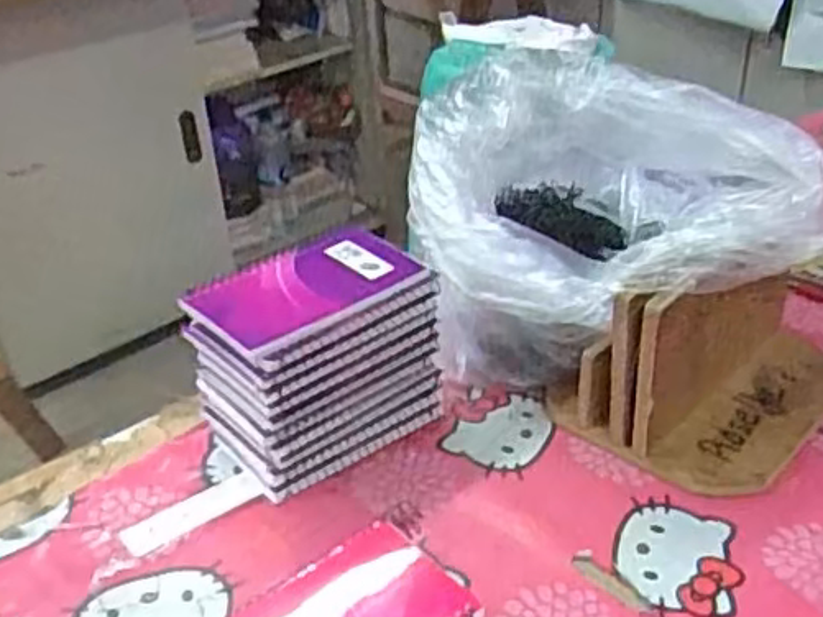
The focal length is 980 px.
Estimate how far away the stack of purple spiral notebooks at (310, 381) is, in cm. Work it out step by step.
Edges: (201, 407), (436, 306)
Physical span ~ 16.7 cm
Span in pixels = sqrt((436 - 201)**2 + (407 - 306)**2) = 256 px
Depth = focal length * physical span / span in pixels = 980 * 16.7 / 256 = 63.9 cm
